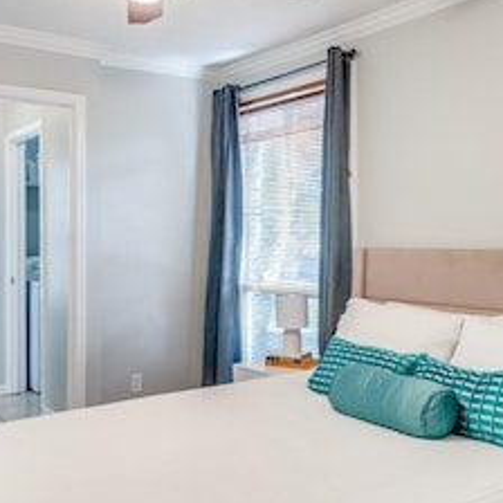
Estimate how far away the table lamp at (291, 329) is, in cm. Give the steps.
Opposite edges: (290, 292), (293, 359)
Physical size: about 38.5 cm
Apparent size = sqrt((293 - 290)^2 + (359 - 292)^2) = 67 px
Focal length: about 670 px
Depth = focal length * physical size / apparent size = 670 * 38.5 / 67 = 385.0 cm
